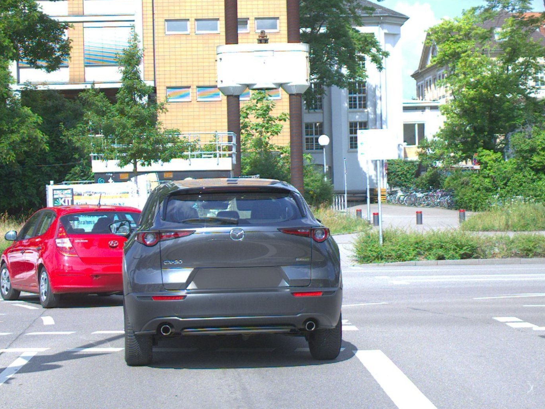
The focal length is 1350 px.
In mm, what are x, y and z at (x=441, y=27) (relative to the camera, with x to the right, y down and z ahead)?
(9008, -9353, 72241)

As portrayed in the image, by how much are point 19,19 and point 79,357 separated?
37.6m

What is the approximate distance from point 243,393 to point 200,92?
2523 inches

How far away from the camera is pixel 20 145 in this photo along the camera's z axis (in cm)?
4694

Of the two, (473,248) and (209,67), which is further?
(209,67)

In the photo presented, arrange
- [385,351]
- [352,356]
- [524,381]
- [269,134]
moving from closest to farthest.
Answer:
[524,381], [352,356], [385,351], [269,134]

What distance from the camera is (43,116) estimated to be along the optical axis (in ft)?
157

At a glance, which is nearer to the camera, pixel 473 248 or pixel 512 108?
pixel 473 248

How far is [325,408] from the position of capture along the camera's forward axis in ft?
30.1

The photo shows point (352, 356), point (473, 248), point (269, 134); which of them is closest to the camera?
point (352, 356)

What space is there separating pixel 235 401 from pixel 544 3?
56638 millimetres

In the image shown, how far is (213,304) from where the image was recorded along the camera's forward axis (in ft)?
33.3

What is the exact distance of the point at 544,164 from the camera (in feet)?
216

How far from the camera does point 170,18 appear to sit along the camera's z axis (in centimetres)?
7307

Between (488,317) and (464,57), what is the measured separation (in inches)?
2319

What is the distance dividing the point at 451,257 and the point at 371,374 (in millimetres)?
23527

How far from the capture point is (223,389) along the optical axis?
10.0m

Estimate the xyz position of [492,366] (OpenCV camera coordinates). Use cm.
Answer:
(176, 129, 1087)

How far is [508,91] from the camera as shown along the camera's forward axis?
69640mm

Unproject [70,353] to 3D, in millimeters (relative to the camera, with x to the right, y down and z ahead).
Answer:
(-1831, 1334, 12225)

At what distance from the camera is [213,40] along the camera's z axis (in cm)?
7319

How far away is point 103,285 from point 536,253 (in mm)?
17418

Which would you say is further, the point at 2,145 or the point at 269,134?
the point at 269,134
